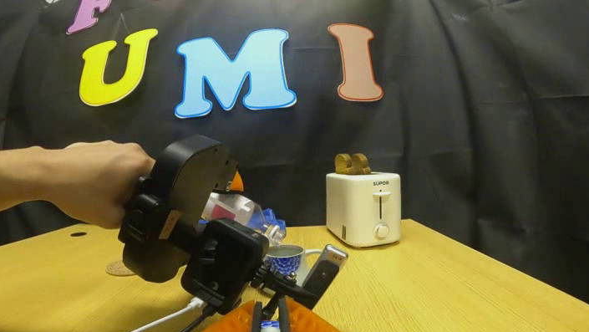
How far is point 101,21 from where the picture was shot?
69.5 cm

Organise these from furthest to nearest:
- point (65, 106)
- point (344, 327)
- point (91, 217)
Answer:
point (65, 106)
point (344, 327)
point (91, 217)

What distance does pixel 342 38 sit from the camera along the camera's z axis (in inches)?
30.90

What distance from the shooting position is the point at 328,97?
2.511 feet

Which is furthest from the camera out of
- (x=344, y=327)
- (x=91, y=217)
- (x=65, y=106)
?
(x=65, y=106)

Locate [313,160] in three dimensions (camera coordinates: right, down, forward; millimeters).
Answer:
(55, -16, 757)

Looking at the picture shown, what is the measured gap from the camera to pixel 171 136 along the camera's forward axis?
2.322ft

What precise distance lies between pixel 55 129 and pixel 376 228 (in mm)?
1019

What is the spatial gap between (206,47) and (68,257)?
2.540 feet

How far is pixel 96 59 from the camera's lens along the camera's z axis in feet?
2.195

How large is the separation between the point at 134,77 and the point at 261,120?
44.1cm

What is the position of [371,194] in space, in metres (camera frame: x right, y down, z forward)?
(0.154, 0.062, 0.513)

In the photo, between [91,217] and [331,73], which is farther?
[331,73]

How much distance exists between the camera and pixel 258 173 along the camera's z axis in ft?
2.418

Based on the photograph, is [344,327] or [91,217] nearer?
[91,217]

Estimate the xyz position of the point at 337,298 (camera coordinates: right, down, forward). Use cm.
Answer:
(6.1, 19.8, 31.2)

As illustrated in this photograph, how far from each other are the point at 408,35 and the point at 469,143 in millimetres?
477

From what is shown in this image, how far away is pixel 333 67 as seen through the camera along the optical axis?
773 mm

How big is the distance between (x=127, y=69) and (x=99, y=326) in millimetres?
815

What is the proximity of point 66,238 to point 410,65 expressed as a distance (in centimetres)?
126.1

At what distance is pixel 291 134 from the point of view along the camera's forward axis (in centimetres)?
74.7

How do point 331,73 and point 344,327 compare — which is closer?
point 344,327

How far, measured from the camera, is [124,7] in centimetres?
71.6
